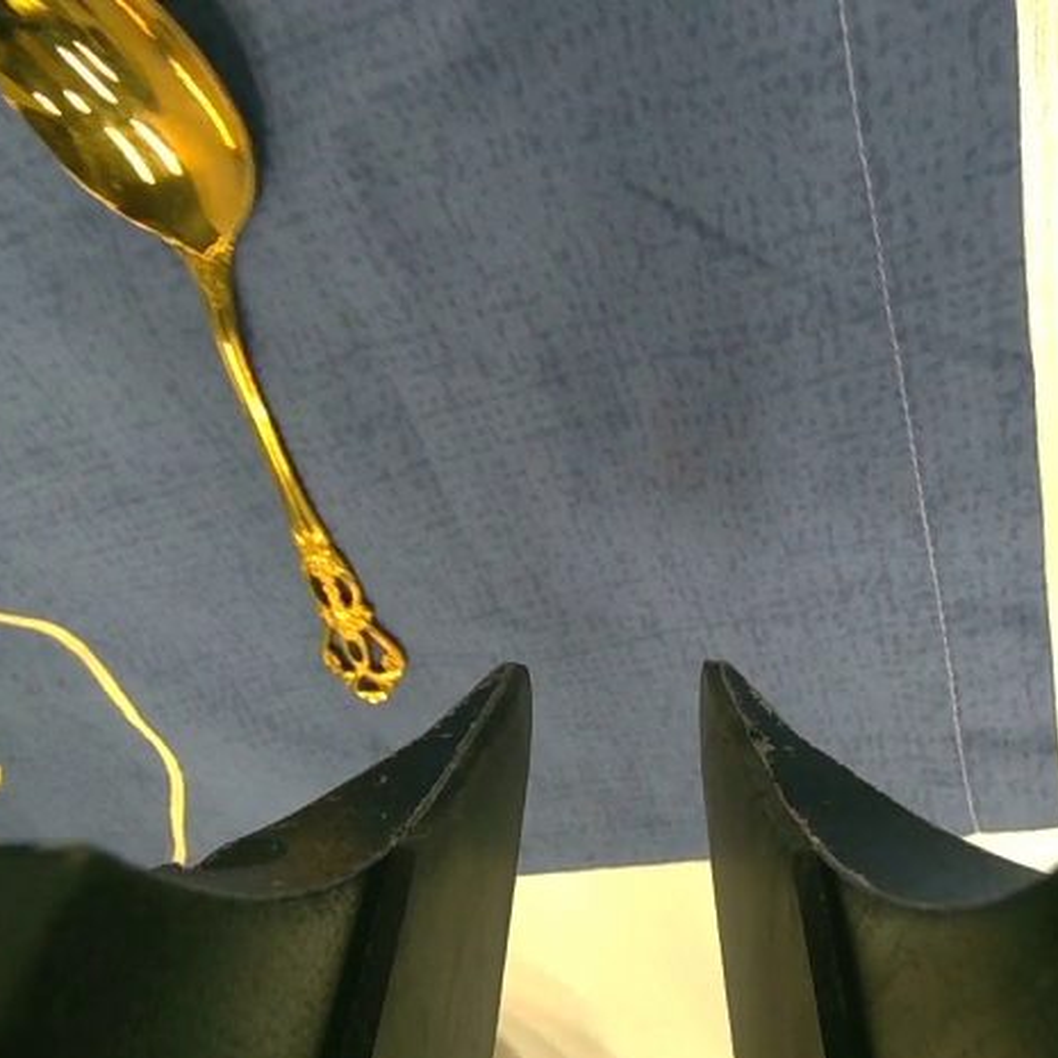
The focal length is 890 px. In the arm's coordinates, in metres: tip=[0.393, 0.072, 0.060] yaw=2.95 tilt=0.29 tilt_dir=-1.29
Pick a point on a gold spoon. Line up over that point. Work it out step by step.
Gold spoon: pixel (105, 78)
Spot straight below the gripper: (639, 546)
Error right in the image ≈ -0.072 m
Error up in the image ≈ 0.085 m
Image right, in the arm's axes = (cos(yaw), sin(yaw)) = (cos(2.95), sin(2.95)) = (-0.982, 0.190)
Image up, in the arm's axes = (-sin(yaw), cos(yaw)) = (-0.190, -0.982)
Move = error right × image right + error up × image up = -0.072 × (-0.982, 0.190) + 0.085 × (-0.190, -0.982) = (0.055, -0.097) m
Target = tip + move = (0.393, 0.072) + (0.055, -0.097) = (0.448, -0.025) m
Distance to move = √(0.055² + (-0.097)²) = 0.112 m
Already lined up (within 0.02 m)? 0.112 ≥ 0.02, so no
